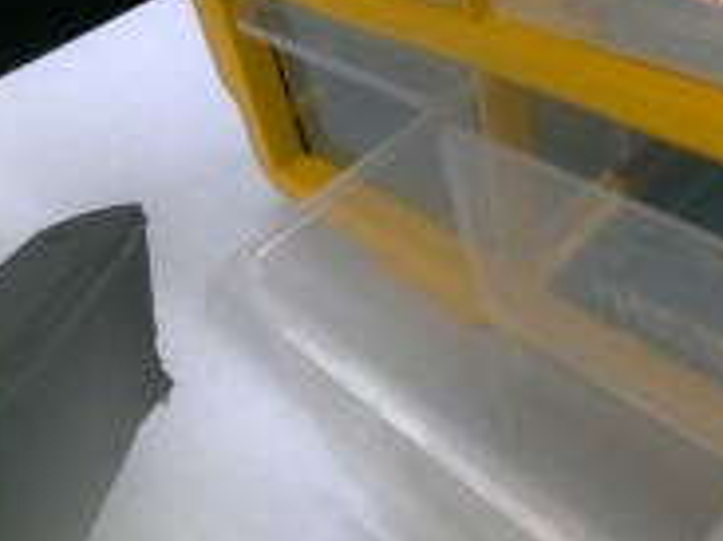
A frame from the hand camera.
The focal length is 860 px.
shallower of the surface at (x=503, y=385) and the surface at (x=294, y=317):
The surface at (x=294, y=317).
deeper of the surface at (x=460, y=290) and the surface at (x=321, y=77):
The surface at (x=321, y=77).
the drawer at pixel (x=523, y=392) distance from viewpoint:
11.0 inches.
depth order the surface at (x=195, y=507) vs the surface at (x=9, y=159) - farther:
The surface at (x=9, y=159).
